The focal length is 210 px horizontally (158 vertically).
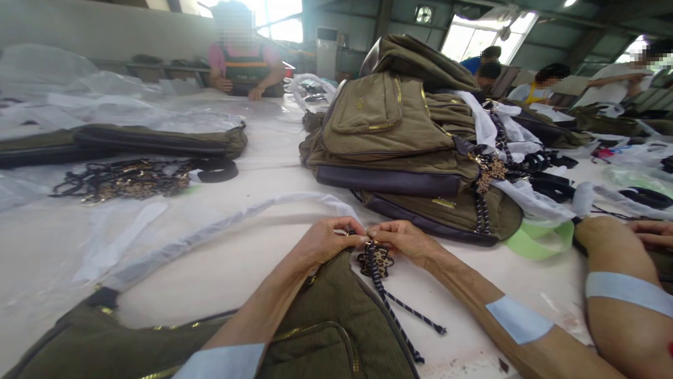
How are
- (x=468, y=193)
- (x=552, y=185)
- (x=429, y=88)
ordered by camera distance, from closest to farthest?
1. (x=468, y=193)
2. (x=429, y=88)
3. (x=552, y=185)

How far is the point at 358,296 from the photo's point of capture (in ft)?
0.842

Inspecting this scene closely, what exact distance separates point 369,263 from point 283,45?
7.489 meters

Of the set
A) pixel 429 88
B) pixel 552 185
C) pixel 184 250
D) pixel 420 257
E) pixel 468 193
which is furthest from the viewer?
pixel 552 185

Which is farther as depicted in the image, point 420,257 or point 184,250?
point 184,250

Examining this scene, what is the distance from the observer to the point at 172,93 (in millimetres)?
1205

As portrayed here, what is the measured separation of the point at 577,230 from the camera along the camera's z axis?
0.361m

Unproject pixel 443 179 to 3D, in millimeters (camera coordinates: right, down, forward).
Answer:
(184, -22, 333)

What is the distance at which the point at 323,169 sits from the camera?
0.398 metres

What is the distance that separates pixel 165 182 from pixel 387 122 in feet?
1.644

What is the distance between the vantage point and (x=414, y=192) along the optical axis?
35.5 centimetres

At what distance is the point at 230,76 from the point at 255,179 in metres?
1.410

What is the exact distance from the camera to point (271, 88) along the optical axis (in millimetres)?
1287

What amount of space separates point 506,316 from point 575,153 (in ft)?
3.508

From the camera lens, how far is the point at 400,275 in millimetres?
324

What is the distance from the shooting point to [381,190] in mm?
372

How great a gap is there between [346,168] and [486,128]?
28.1cm

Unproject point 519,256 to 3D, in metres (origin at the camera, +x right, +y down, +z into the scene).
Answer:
(0.338, 0.161, 0.360)

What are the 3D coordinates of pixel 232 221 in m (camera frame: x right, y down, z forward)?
(-0.163, 0.066, 0.360)

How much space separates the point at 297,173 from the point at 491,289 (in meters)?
0.500

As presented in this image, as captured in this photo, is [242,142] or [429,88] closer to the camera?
[429,88]

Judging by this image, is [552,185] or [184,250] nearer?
[184,250]

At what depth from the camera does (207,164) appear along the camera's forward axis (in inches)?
22.07
